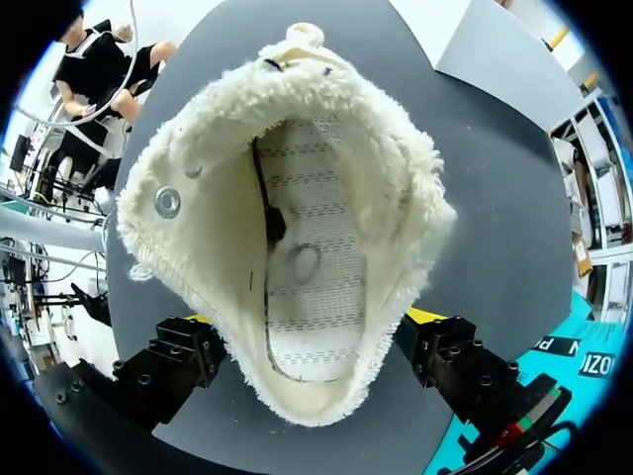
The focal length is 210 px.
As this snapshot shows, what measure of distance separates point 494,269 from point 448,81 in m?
0.220

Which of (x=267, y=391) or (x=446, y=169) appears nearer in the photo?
(x=267, y=391)

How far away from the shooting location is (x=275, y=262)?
0.428 feet

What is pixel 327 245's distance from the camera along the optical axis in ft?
0.441

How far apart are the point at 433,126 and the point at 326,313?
185 mm

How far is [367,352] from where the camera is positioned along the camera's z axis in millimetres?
80

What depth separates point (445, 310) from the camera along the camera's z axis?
134mm

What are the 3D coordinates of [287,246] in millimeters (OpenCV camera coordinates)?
(-19, 8, 132)

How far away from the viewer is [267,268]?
0.129 m

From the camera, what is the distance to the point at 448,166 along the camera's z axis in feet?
0.489

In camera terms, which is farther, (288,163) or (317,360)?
(288,163)

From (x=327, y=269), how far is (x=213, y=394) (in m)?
0.151

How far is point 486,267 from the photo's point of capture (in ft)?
0.453

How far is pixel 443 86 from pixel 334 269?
239 mm

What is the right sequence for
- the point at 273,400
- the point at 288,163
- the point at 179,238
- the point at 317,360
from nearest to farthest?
the point at 179,238
the point at 273,400
the point at 317,360
the point at 288,163

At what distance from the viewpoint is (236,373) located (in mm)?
128

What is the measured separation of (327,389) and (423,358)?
2.82 inches

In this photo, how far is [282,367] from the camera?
0.117 meters

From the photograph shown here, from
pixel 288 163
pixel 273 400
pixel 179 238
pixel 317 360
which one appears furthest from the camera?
pixel 288 163

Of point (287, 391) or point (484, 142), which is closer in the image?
point (287, 391)

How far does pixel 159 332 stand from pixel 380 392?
15.7 centimetres

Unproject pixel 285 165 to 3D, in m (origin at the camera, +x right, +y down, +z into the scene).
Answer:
(-0.022, -0.048, 0.141)

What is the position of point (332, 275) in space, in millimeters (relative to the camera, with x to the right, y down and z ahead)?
(10, 26, 130)
